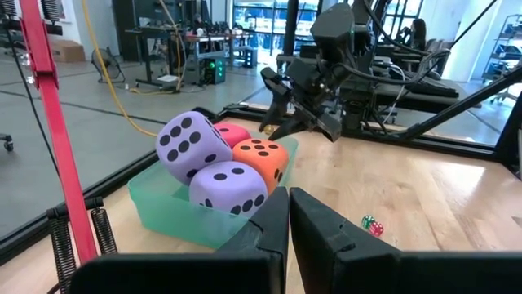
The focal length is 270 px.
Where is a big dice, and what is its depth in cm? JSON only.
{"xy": [192, 147], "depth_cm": 34.8}
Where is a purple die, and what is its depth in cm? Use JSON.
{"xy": [227, 188], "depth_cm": 31.9}
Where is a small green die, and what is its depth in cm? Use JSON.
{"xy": [369, 220], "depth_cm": 39.6}
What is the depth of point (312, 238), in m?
0.07
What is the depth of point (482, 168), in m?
0.61
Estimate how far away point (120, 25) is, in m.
4.79
